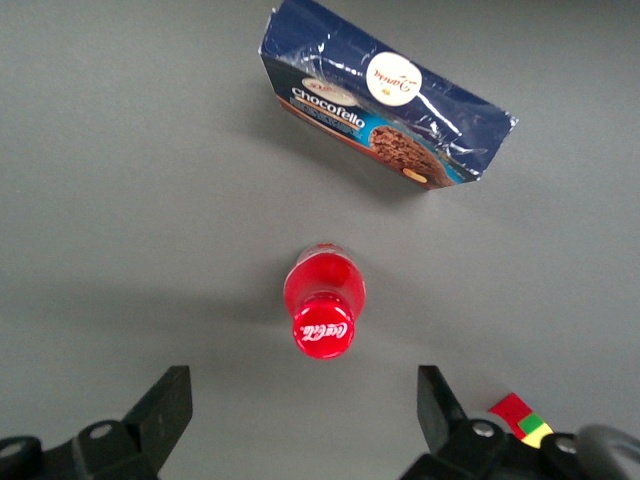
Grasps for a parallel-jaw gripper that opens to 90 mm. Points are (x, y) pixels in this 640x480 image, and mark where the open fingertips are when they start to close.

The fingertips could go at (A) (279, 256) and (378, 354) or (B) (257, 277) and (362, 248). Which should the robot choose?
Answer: A

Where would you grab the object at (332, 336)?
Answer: [[273, 298], [374, 297]]

